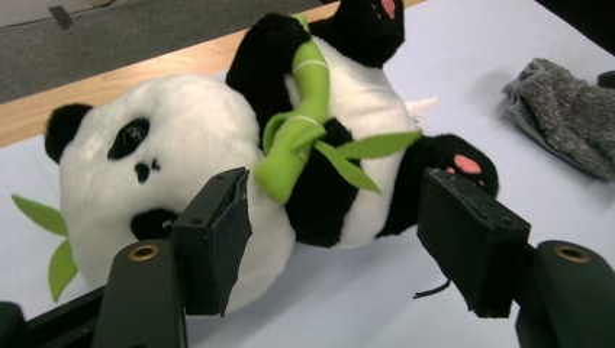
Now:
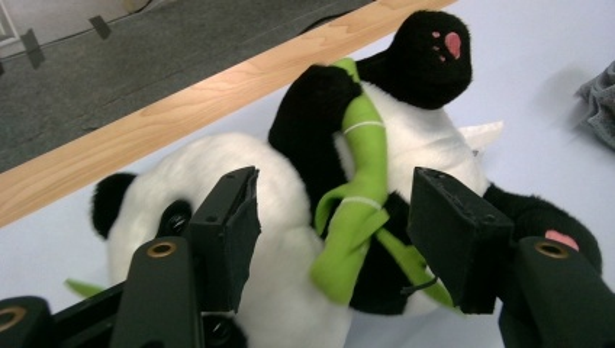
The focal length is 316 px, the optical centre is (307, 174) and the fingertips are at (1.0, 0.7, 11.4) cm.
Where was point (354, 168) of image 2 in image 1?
[299, 101]
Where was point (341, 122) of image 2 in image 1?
[291, 62]
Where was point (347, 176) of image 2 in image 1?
[294, 107]
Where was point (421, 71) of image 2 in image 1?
[361, 24]
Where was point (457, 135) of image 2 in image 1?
[393, 91]
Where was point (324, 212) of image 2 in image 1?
[270, 132]
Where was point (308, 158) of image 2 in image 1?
[260, 93]
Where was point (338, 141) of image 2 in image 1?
[288, 81]
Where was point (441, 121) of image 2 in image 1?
[381, 79]
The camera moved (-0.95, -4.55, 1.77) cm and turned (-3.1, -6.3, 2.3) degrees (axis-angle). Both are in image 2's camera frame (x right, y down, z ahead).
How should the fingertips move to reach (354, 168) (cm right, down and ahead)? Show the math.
In image 1: (299, 101)
Lens distortion: small
With the camera's turn undone = (299, 101) rotated by (3.1, 6.3, -2.3) degrees = (331, 82)
Shift in y = 82 - 168 = -86 px
Pixels from centre = 82 - 174 = -92 px
Depth = (focal length · move down - pixels from centre · move ahead) / shift = (316 · (-4.55) - (-92) · 1.77) / (-86) = (-1437.8 - (-162.84)) / (-86) = -1274.96 / (-86) = 14.8 cm
Right of the camera = (x - centre x) · depth / focal length = (354 - 307) · 14.8 / 316 = 2.2 cm
Down from the camera = (y - centre y) · depth / focal length = (168 - 174) · 14.8 / 316 = -0.3 cm
From the fingertips = (right, down, depth) - fingertips = (2.2, -0.3, 14.8) - (1.0, 0.7, 11.4) = (1.2, -1.0, 3.4) cm
Would closing now pinch that exact spot? no
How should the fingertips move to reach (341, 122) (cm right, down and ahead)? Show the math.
In image 1: (291, 62)
Lens distortion: small
With the camera's turn undone = (291, 62) rotated by (3.1, 6.3, -2.3) degrees = (321, 42)
Shift in y = 42 - 122 = -80 px
Pixels from centre = 42 - 174 = -132 px
Depth = (focal length · move down - pixels from centre · move ahead) / shift = (316 · (-4.55) - (-132) · 1.77) / (-80) = (-1437.8 - (-233.64)) / (-80) = -1204.16 / (-80) = 15.1 cm
Right of the camera = (x - centre x) · depth / focal length = (341 - 307) · 15.1 / 316 = 1.6 cm
Down from the camera = (y - centre y) · depth / focal length = (122 - 174) · 15.1 / 316 = -2.5 cm
From the fingertips = (right, down, depth) - fingertips = (1.6, -2.5, 15.1) - (1.0, 0.7, 11.4) = (0.6, -3.2, 3.7) cm
Would closing now pinch that exact spot? no
